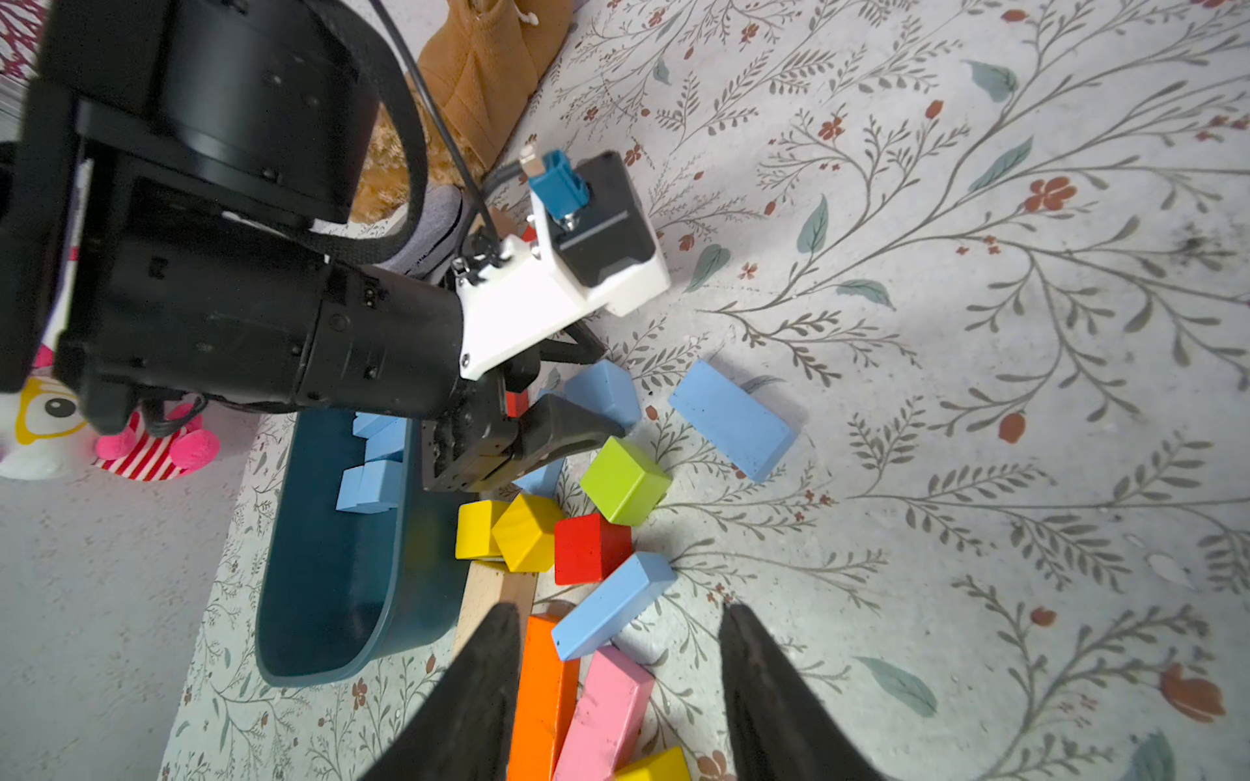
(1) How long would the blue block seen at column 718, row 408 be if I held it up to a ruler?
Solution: 6.1 centimetres
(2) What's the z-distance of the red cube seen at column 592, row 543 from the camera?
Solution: 21.8 centimetres
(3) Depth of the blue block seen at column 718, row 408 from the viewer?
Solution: 21.8 centimetres
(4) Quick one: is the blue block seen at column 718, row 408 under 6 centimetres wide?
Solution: yes
